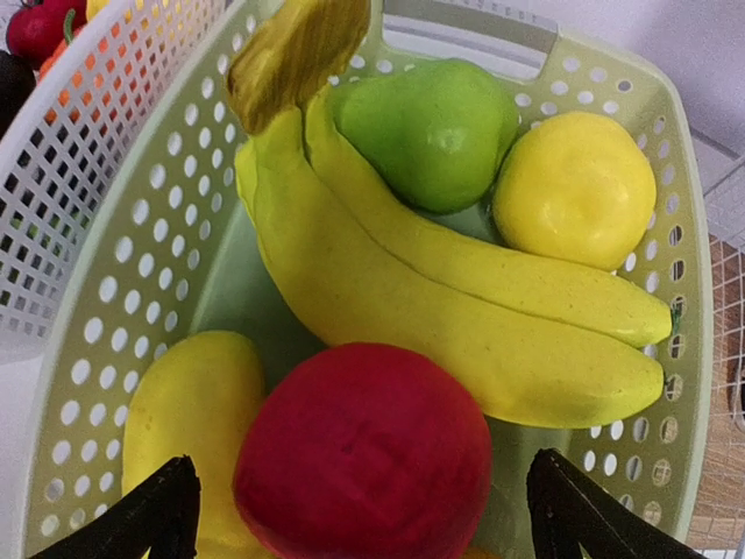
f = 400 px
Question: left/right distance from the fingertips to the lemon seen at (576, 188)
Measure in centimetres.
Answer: right 8.2 cm

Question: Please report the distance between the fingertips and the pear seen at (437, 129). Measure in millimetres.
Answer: 125 mm

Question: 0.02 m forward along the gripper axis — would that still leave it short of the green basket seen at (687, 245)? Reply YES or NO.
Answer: YES

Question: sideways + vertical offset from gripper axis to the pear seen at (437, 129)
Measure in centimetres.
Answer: right 3.0 cm; up 7.5 cm

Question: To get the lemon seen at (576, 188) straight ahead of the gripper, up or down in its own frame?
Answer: up

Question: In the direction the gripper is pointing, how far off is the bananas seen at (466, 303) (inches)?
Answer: 2.1 in

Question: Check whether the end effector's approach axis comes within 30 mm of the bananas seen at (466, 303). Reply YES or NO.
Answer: NO

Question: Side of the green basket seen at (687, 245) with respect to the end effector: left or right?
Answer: right

